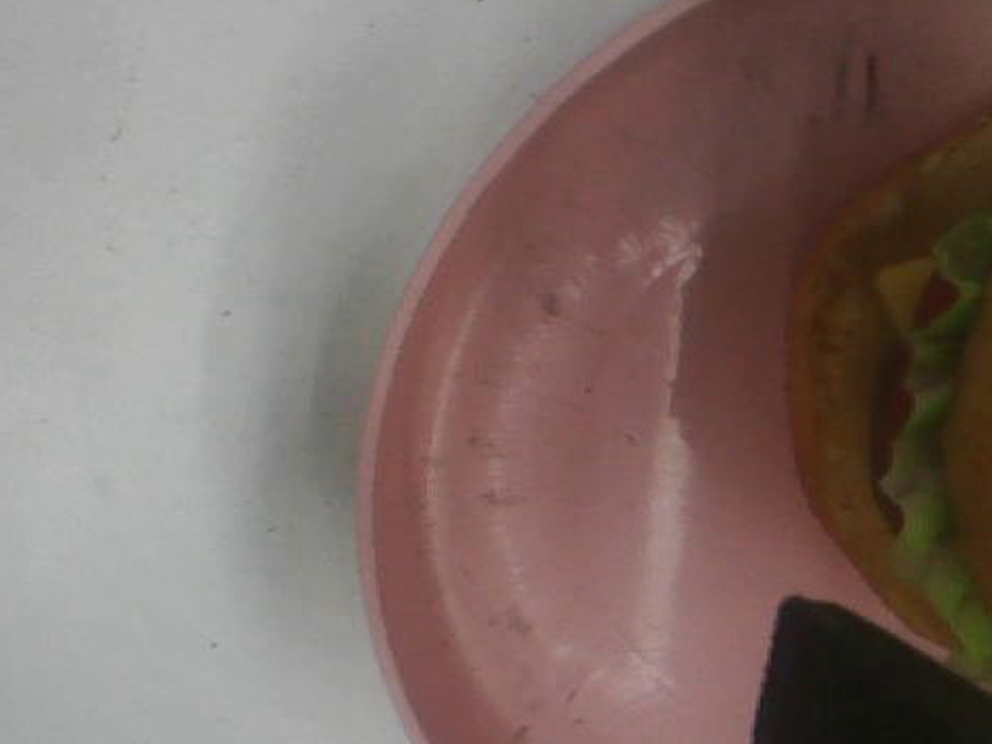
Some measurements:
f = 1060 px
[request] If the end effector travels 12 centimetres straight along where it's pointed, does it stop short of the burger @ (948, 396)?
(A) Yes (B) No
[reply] B
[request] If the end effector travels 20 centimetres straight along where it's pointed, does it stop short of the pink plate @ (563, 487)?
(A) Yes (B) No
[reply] B
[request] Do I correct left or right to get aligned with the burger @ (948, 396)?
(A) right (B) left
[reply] A
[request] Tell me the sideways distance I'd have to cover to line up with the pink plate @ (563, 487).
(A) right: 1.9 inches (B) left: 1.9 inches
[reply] A
